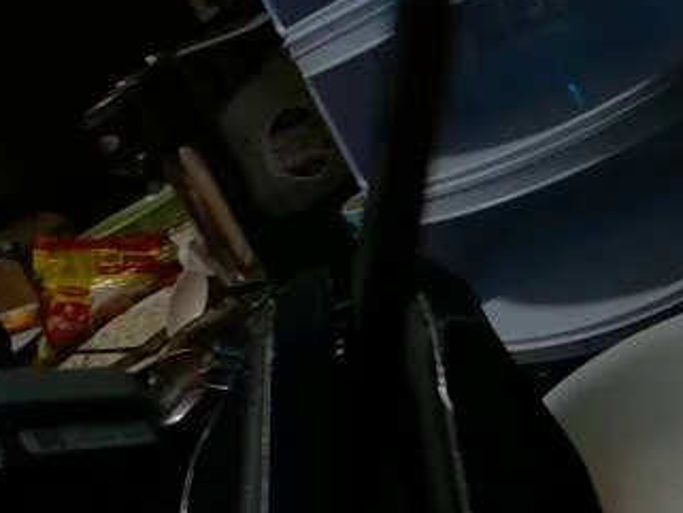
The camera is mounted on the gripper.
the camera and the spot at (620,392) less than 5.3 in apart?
No

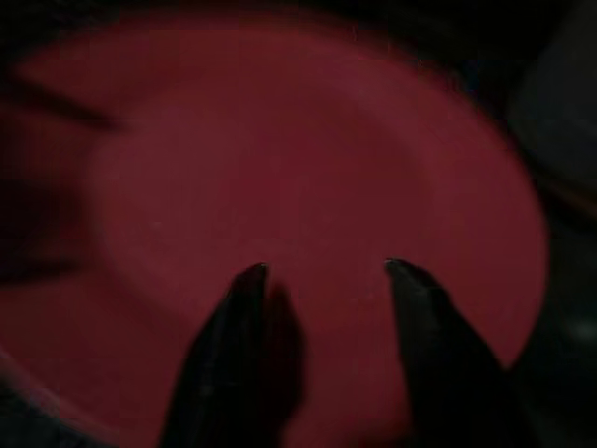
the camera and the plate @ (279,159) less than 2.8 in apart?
No

